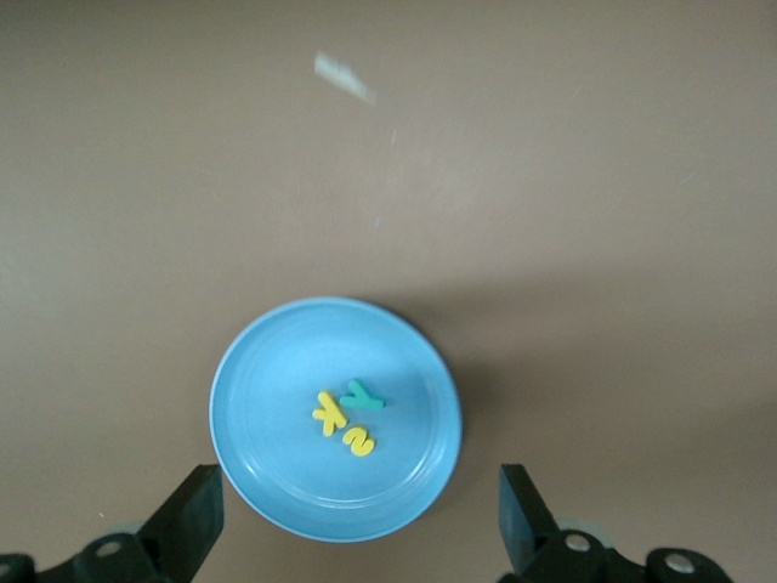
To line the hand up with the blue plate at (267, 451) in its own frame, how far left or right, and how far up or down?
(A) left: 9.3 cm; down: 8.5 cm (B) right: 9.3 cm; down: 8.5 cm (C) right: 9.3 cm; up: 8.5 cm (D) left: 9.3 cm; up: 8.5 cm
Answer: (A) left: 9.3 cm; down: 8.5 cm
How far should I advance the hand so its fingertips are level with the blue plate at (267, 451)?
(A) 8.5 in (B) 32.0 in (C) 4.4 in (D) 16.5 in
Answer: (A) 8.5 in
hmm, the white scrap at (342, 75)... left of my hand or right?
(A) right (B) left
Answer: (B) left
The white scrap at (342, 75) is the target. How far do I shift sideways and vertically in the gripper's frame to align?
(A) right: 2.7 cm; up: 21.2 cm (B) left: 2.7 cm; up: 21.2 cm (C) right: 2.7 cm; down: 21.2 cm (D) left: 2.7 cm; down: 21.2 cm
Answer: (B) left: 2.7 cm; up: 21.2 cm
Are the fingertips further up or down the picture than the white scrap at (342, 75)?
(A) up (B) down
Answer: (B) down
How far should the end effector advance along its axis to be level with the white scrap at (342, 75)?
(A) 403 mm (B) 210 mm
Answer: (B) 210 mm
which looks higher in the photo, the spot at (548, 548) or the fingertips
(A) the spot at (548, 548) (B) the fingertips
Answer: (B) the fingertips
